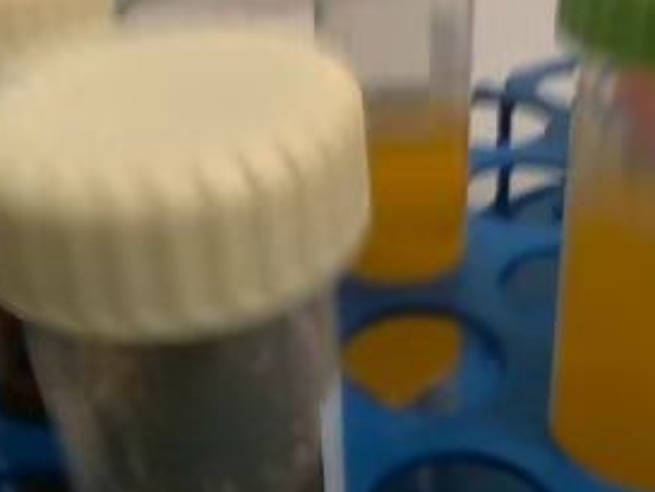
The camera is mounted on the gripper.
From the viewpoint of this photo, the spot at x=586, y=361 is 13 cm away.
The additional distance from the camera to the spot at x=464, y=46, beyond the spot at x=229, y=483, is 8 cm.
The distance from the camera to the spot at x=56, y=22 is 11 cm.
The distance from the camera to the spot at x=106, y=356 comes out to 7 cm.
